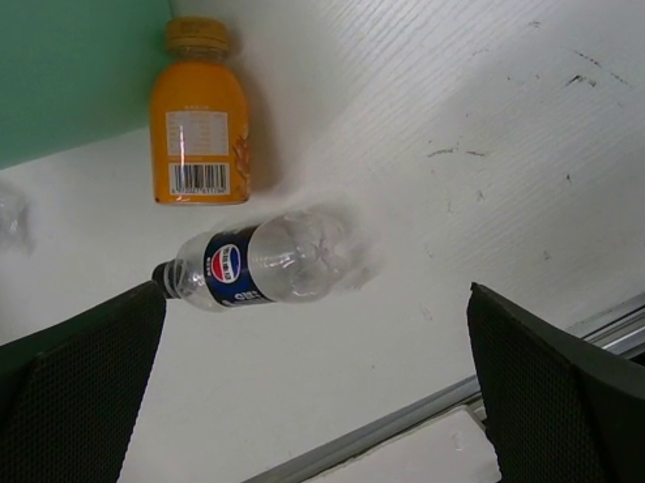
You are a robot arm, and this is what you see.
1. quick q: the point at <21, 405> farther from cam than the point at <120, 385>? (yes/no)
no
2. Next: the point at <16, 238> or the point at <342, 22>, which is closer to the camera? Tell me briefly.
The nearer one is the point at <342, 22>.
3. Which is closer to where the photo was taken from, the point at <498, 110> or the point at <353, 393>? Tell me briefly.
It looks like the point at <498, 110> is nearer.
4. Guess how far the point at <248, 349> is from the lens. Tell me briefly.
The depth is 44.3 cm.
